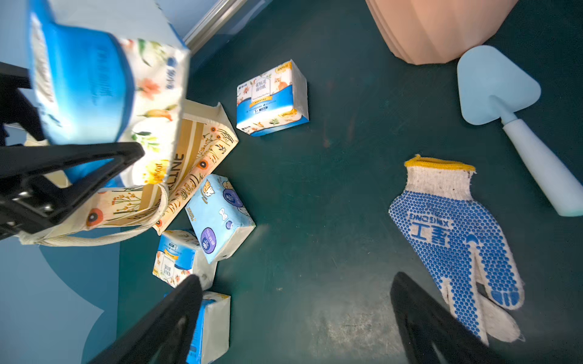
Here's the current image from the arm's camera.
To come in line with the gripper, the pale blue plastic trowel near x=499, y=85 has to travel across the image to the left.
Side of the gripper the blue-dotted white work glove near x=454, y=232 is on (as seen in the image): right
The way the blue-dotted white work glove near x=454, y=232 must go, vertically in the frame, to land at the pale blue plastic trowel near x=499, y=85 is up.
